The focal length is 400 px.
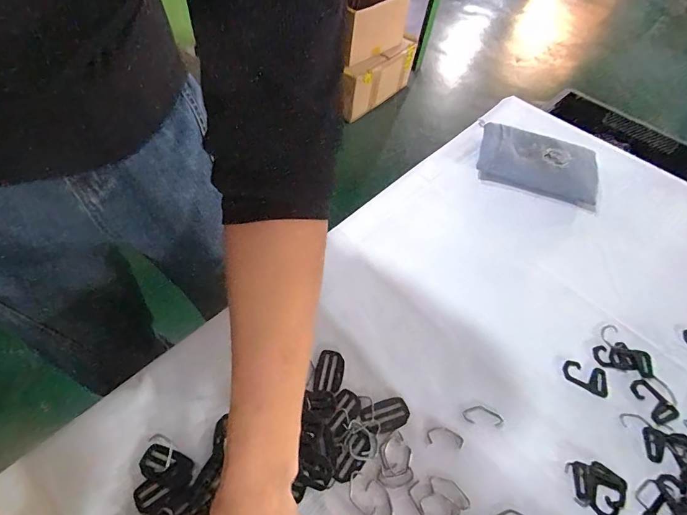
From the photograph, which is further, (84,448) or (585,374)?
(585,374)

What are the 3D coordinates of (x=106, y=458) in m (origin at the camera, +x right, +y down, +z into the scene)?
(-0.208, 0.176, 0.336)

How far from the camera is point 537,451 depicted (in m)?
0.386

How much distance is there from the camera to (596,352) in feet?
1.493

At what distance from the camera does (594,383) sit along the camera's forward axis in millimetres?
432

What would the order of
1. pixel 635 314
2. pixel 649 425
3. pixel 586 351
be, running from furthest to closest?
pixel 635 314, pixel 586 351, pixel 649 425

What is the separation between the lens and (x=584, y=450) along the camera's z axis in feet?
1.284

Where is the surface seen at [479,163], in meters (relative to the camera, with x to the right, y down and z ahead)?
(0.199, -0.140, 0.612)

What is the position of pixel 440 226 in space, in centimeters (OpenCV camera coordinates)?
(13.2, -4.4, 56.6)

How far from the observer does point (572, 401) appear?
423 mm

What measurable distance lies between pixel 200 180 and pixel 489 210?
39.2cm

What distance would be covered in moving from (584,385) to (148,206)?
483 millimetres

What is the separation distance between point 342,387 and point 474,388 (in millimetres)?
134

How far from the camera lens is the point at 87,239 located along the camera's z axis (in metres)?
0.411

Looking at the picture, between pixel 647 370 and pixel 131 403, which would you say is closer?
pixel 131 403

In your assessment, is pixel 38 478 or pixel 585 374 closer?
pixel 38 478

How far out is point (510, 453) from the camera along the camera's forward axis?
38.2cm

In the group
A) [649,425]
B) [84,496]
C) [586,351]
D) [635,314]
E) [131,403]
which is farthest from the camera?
[635,314]

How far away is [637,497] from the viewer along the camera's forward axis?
0.374 metres

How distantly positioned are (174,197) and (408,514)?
36.7cm

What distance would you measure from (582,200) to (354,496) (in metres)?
0.484

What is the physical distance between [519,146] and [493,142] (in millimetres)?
37

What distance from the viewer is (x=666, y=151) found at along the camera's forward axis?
2.870 ft
